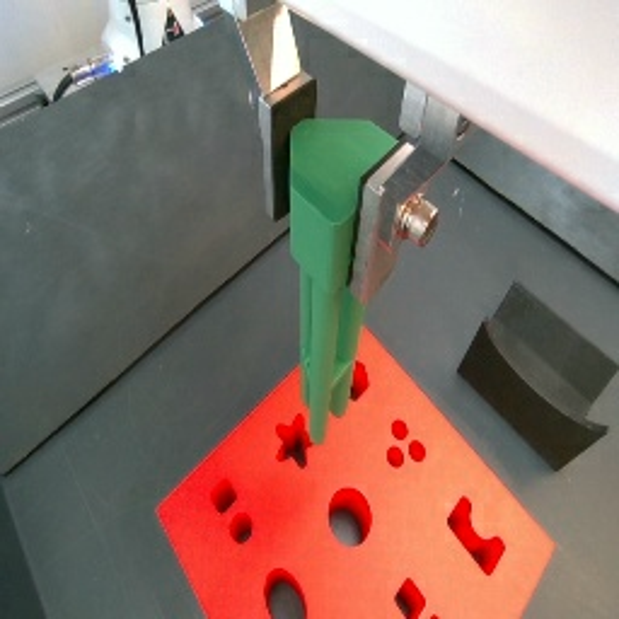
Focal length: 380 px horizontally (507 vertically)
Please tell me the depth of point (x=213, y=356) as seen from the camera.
16.7 in
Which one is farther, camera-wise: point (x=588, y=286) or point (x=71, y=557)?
point (x=588, y=286)
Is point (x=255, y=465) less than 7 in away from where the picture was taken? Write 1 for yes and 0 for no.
0
